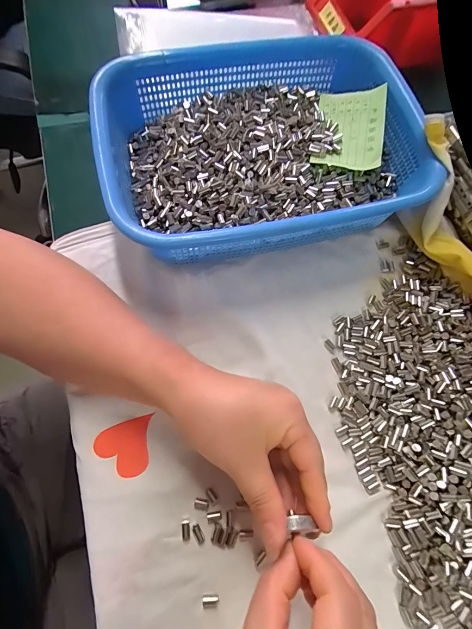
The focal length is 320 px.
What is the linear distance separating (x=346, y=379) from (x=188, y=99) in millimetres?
320

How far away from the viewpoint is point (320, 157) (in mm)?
303

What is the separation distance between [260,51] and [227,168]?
13.0cm

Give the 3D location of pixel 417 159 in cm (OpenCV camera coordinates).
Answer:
(16.4, -14.0, 28.6)

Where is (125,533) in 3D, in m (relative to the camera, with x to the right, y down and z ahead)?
(-0.079, 0.158, 0.226)

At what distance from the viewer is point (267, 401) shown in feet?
0.659

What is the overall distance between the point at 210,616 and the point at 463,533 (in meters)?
0.189

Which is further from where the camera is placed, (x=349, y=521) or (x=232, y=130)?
(x=232, y=130)

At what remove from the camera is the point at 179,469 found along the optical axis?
0.795 ft

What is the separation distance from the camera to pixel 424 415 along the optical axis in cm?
25.3

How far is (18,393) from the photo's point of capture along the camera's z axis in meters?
0.412

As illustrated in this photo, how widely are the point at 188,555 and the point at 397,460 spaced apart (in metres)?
0.175

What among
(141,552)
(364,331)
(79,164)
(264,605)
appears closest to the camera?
(264,605)

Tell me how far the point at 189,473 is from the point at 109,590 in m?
0.089

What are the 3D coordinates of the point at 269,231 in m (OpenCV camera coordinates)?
(0.026, -0.063, 0.238)

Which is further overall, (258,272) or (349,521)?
(258,272)

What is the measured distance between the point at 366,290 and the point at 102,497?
0.284 meters

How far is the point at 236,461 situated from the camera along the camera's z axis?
191 millimetres

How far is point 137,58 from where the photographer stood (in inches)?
11.44

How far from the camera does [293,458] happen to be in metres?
0.196

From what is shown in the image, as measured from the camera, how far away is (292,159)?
297 millimetres

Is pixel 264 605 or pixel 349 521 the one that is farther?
pixel 349 521

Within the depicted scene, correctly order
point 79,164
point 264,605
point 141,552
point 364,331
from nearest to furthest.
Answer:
point 264,605
point 141,552
point 364,331
point 79,164
